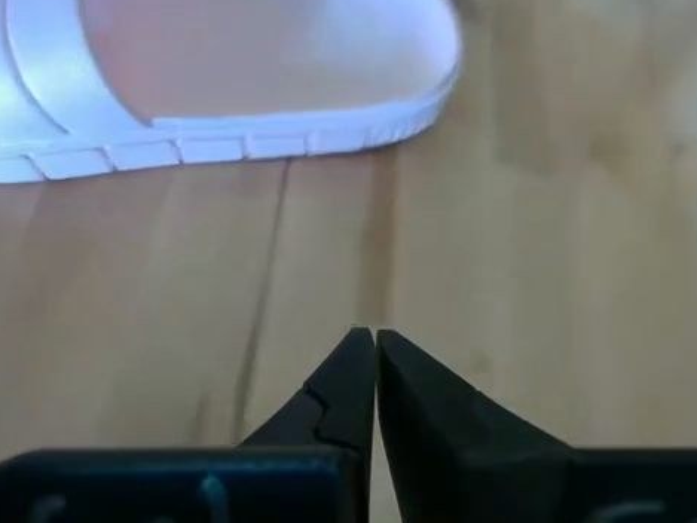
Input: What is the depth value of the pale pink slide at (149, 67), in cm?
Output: 19.6 centimetres
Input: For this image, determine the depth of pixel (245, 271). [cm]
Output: 17.4 centimetres
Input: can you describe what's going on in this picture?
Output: a pale, open-toed or open-heeled slide sandal sits at the top left, partly cut off by the edge of the photo. it's resting on a light wooden surface with a dark seam running through it. the dark pointed fingers of a gripper poke up from the bottom, nearly touching each other at the tips.
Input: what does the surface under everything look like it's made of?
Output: it looks like it's made of light wood.
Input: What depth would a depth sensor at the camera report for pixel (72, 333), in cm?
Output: 15.5 centimetres
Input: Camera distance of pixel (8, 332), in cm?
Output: 15.2 centimetres
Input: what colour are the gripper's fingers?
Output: black
